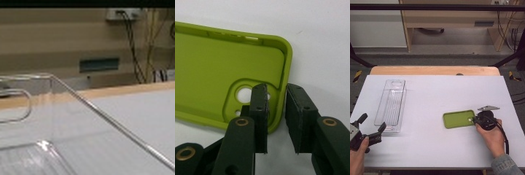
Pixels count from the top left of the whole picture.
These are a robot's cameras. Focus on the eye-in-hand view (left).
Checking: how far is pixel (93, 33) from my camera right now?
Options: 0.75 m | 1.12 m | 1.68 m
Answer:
1.68 m
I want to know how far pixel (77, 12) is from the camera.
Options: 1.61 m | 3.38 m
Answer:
1.61 m
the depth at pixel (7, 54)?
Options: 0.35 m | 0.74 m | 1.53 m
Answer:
1.53 m
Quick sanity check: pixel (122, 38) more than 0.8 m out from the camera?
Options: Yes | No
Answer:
Yes
